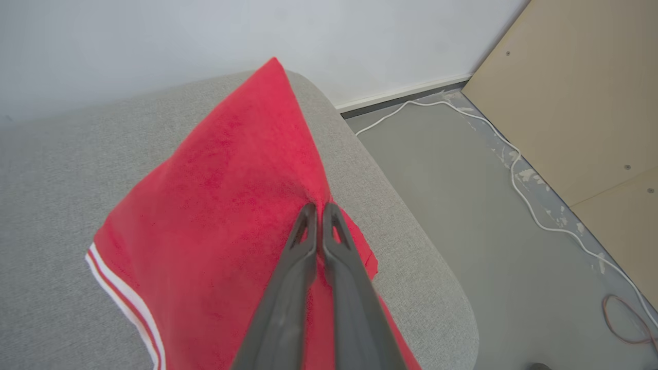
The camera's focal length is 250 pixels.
[INFO] camera depth of pixel 413,179: 0.645 m
[INFO] front-most of pixel 77,336, pixel 442,162: pixel 77,336
[INFO] sensor-to-pixel 118,328 distance: 0.197 m
[INFO] distance from camera to pixel 510,47: 0.694 m
[INFO] viewer distance to pixel 474,74: 0.817 m
